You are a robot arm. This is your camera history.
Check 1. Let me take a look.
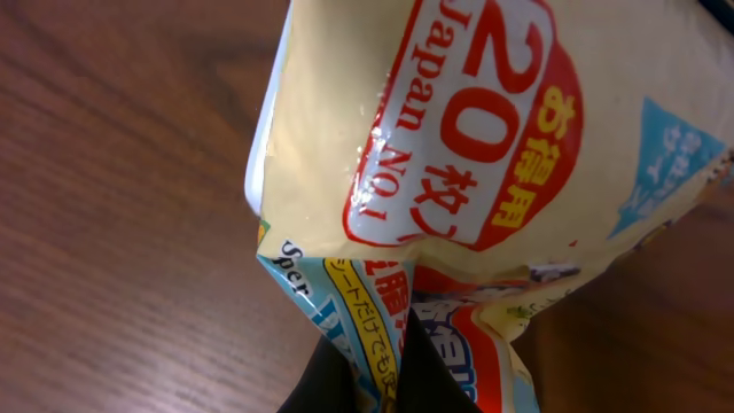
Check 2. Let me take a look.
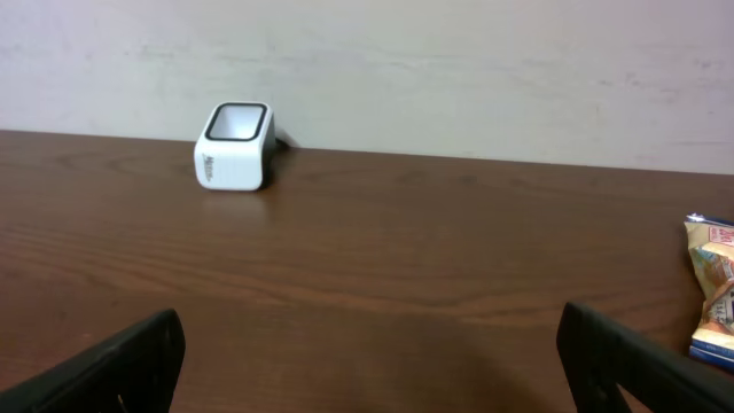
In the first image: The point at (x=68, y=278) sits 6.8 in from the camera.
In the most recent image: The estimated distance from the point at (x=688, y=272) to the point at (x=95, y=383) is 19.4 in.
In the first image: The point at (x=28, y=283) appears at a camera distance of 6.7 in.
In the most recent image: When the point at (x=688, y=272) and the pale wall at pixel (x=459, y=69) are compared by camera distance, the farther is the pale wall at pixel (x=459, y=69).
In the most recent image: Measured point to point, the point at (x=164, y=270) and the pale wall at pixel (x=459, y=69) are 18.1 in apart.
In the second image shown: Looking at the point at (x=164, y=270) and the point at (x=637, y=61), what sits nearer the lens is the point at (x=164, y=270).
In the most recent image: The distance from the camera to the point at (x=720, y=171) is 23.1 in.
